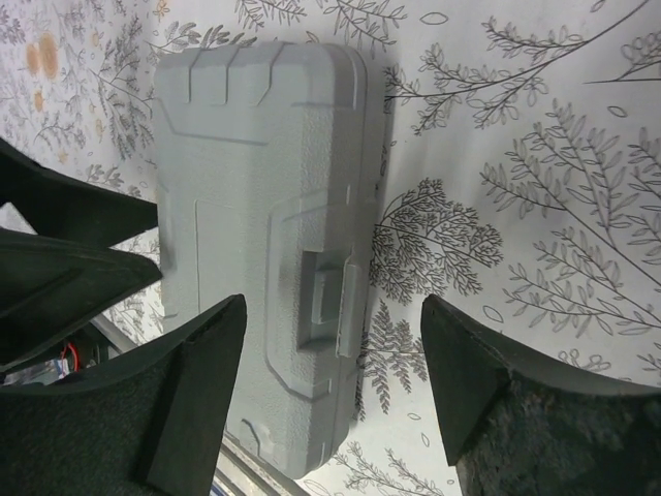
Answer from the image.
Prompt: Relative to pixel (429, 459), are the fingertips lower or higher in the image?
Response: The fingertips are higher in the image.

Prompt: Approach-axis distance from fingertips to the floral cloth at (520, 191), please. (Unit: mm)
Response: It's 33mm.

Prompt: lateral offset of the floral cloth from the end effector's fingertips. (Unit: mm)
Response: Roughly 70mm right.

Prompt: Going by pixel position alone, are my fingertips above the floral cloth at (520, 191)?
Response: No.

